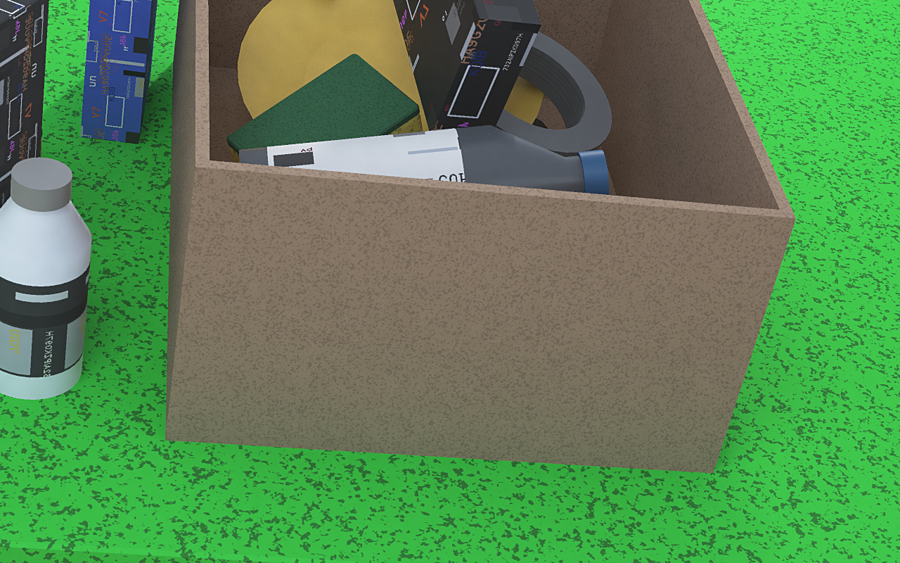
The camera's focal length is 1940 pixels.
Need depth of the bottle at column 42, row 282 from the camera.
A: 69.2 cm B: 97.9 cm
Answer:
B
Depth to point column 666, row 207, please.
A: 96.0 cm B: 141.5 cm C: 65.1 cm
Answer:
A
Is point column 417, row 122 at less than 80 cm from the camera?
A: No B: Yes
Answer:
A
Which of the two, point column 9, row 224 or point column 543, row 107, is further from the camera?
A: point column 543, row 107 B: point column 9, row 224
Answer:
A
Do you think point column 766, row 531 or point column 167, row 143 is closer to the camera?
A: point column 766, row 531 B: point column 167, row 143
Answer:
A
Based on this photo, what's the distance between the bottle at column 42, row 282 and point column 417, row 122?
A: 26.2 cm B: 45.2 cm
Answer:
A
